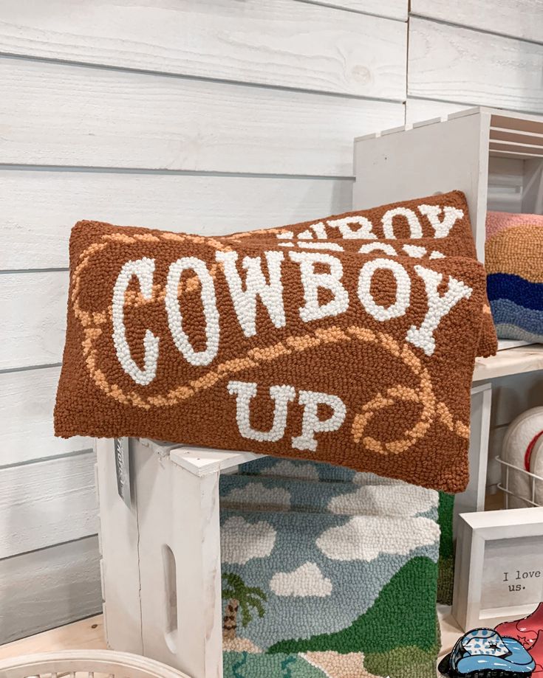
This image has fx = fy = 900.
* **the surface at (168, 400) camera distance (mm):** 1063
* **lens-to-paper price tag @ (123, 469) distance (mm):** 1174
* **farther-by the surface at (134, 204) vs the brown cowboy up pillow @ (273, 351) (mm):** 331
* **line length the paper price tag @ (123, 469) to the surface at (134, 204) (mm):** 430
